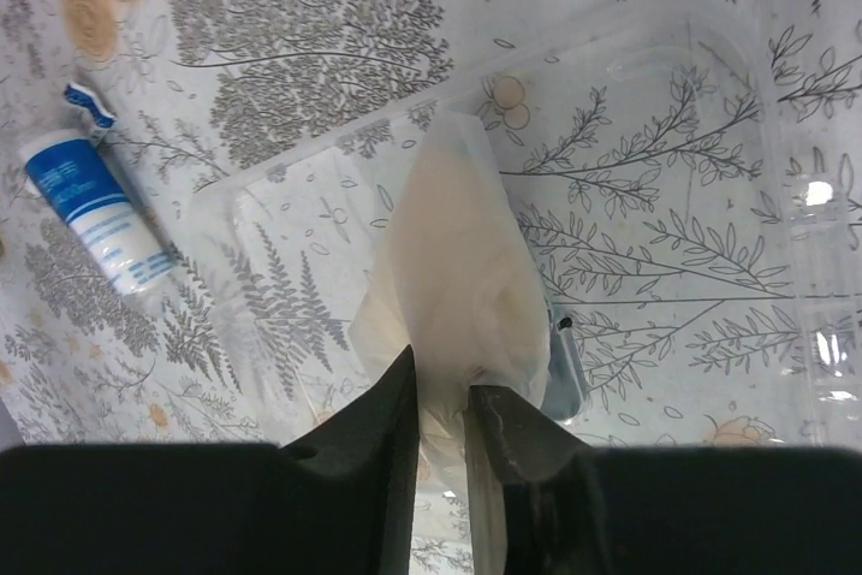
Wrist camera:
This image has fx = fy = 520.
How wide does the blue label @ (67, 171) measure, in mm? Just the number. 30
